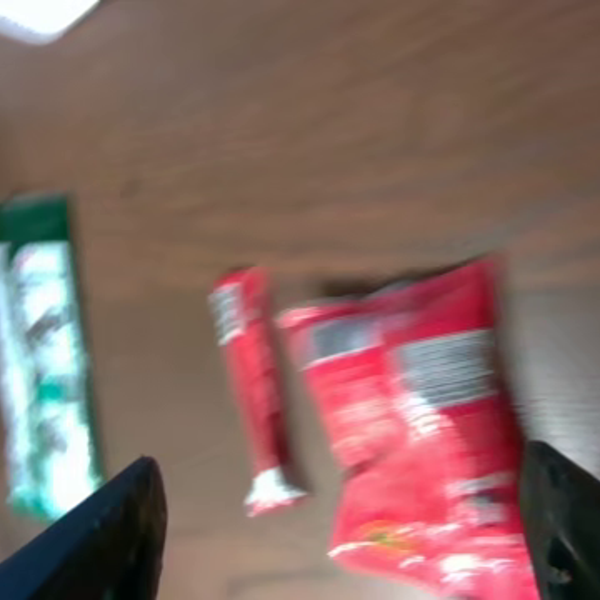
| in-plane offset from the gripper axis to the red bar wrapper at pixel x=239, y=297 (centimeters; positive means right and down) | -6, 7 |
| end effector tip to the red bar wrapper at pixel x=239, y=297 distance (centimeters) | 25 |
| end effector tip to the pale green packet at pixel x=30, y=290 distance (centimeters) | 44 |
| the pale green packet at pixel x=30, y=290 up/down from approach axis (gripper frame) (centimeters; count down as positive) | 11 |
